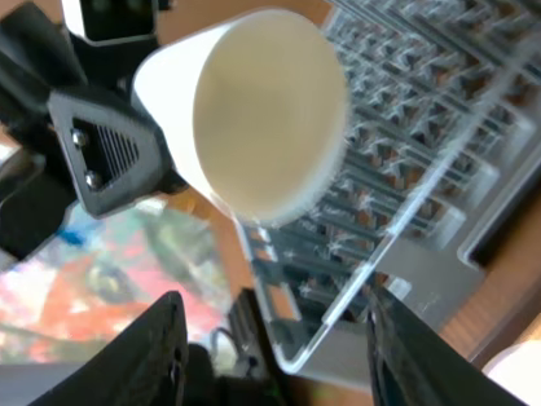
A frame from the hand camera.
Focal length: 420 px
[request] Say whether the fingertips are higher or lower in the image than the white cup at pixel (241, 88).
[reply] lower
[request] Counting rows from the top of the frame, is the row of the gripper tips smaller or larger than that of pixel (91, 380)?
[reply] smaller
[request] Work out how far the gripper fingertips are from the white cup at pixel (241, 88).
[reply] 8.0 centimeters
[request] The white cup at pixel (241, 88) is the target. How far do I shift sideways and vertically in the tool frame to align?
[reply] left: 0.9 centimeters, up: 3.7 centimeters
